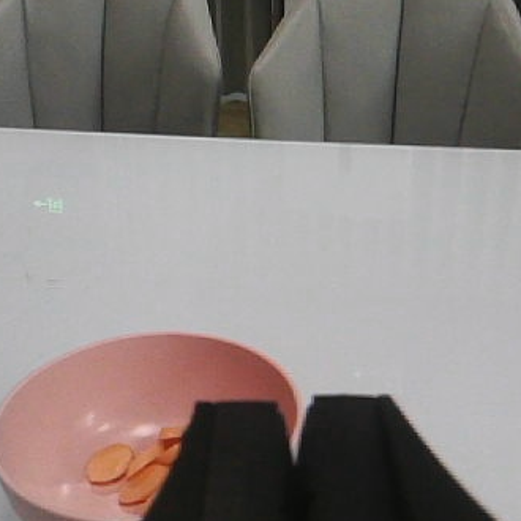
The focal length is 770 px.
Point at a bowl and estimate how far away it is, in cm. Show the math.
Position in the image: (120, 389)
Opposite edges: (13, 507), (247, 347)
Size in the image = √((247 - 13)² + (507 - 347)²) = 283 px
True size ≈ 13.2 cm
Distance from the camera = focal length × true size / size in the image = 770 × 13.2 / 283 = 35.9 cm
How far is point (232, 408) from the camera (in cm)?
11.2
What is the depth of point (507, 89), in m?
1.131
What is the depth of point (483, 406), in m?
0.438
